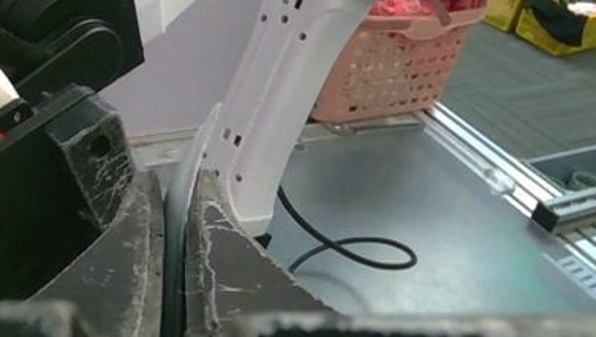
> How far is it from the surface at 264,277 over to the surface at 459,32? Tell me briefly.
937 mm or so.
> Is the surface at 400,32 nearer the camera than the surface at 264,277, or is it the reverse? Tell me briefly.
The closer one is the surface at 264,277.
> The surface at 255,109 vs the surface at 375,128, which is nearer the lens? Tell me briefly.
The surface at 255,109 is closer to the camera.
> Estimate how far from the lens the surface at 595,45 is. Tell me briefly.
I'd estimate 3837 mm.
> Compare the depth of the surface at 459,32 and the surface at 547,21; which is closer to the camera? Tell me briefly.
The surface at 459,32.
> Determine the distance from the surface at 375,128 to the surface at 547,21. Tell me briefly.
Best guess: 3100 mm.
